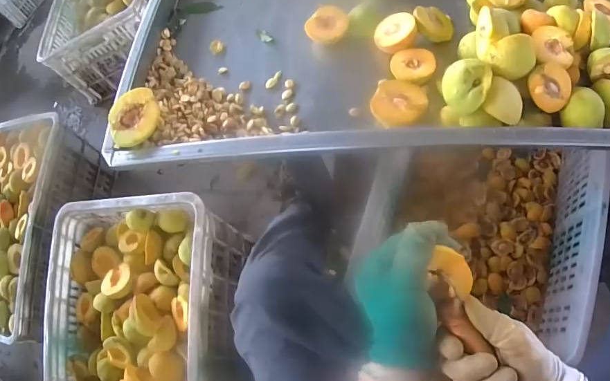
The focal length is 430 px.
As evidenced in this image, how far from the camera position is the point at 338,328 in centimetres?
46.4

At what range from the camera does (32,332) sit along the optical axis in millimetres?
795

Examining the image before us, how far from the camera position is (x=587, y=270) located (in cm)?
51.8

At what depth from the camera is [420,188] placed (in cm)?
87.3

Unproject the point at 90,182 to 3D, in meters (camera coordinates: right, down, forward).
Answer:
(-0.566, -0.029, 1.012)

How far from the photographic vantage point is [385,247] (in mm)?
332

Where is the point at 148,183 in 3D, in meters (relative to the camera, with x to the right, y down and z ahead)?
(-0.421, -0.023, 1.083)

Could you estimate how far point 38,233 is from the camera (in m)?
0.831

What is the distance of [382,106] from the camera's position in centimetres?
47.4

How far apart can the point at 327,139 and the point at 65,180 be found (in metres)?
0.794

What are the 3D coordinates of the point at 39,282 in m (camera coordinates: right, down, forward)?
(-0.621, 0.193, 0.825)

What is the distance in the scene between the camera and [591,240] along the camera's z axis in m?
0.532

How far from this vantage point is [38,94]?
4.705ft
